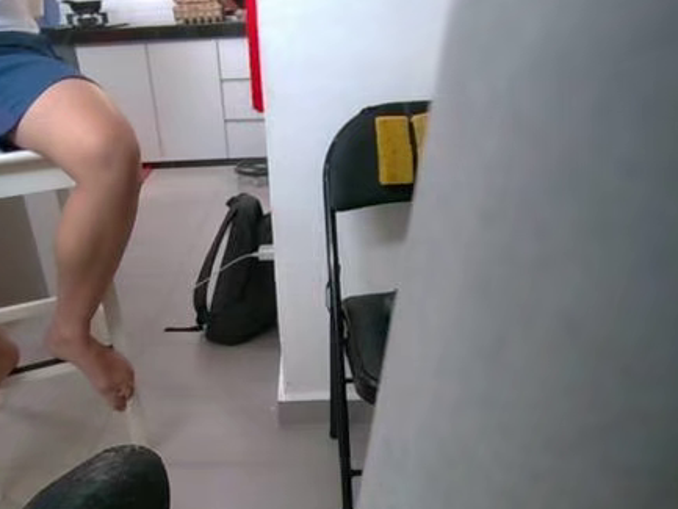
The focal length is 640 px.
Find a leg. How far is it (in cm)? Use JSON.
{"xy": [72, 126], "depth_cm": 89.6}
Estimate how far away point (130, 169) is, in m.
0.93
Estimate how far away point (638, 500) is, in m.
0.07
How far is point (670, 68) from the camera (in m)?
0.09
